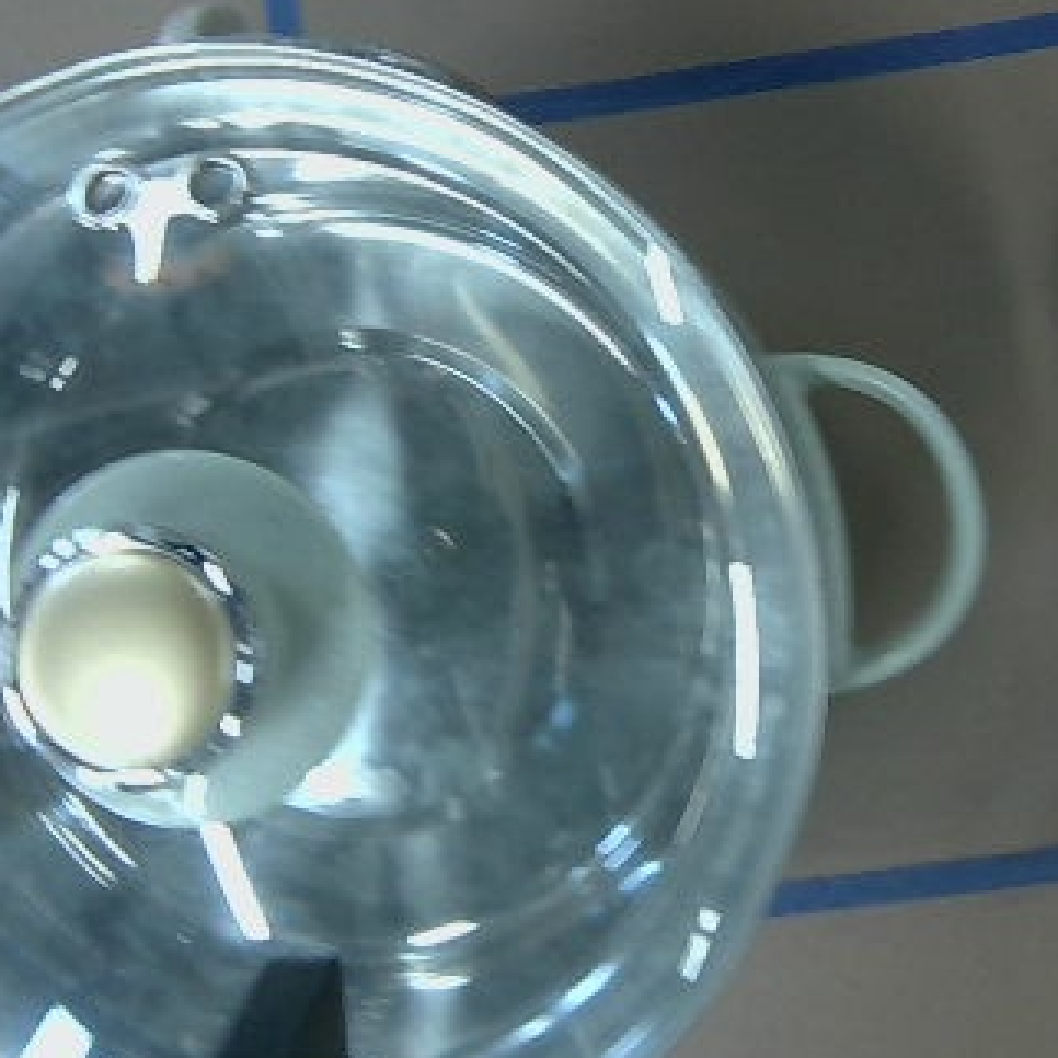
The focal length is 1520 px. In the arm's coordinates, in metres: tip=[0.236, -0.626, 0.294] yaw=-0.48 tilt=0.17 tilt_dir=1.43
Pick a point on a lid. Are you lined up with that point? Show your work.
Lid: pixel (241, 376)
Where the gripper would land: (790, 751)
Offset right in the picture: about -0.124 m
Offset up in the picture: about 0.083 m
Picture right, in the arm's axes = (cos(yaw), sin(yaw)) = (cos(-0.48), sin(-0.48)) = (0.887, -0.462)
Picture up, in the arm's axes = (-sin(yaw), cos(yaw)) = (0.462, 0.887)
Move = offset right * picture right + offset up * picture up = -0.124 * (0.887, -0.462) + 0.083 * (0.462, 0.887) = (-0.072, 0.131) m
New position = tip + move = (0.236, -0.626) + (-0.072, 0.131) = (0.164, -0.495) m
Length of the move = sqrt((-0.072)^2 + 0.131^2) = 0.149 m
Lined up (within 0.02 m)? 0.149 >= 0.02, so no
